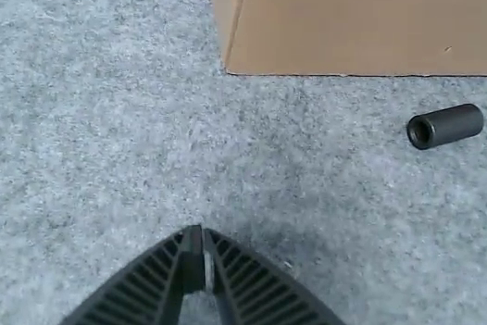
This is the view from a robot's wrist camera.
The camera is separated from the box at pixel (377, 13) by 196 millimetres.
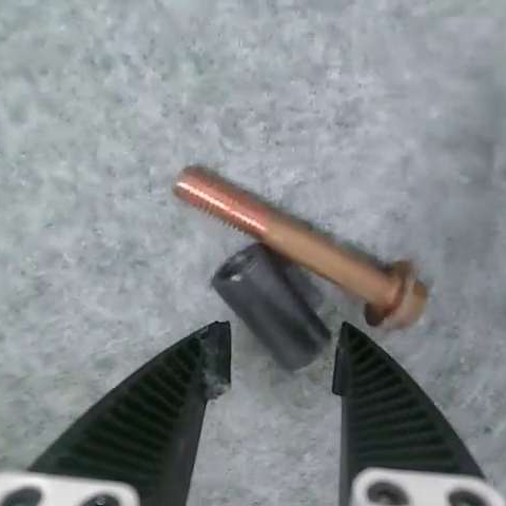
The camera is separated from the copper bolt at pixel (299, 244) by 132 millimetres.
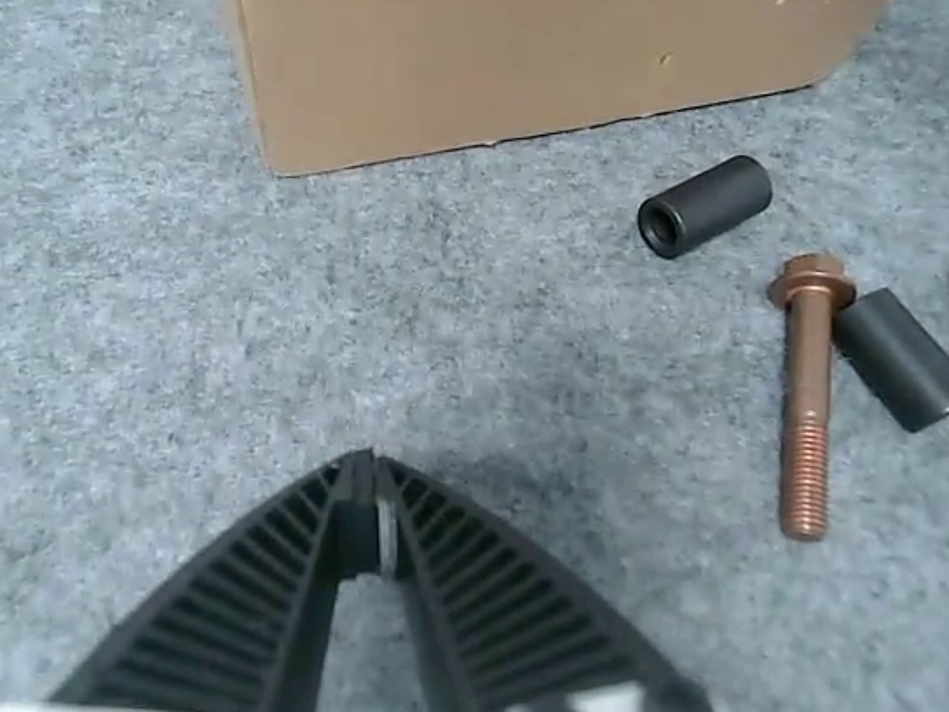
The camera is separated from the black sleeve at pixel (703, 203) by 201 millimetres.
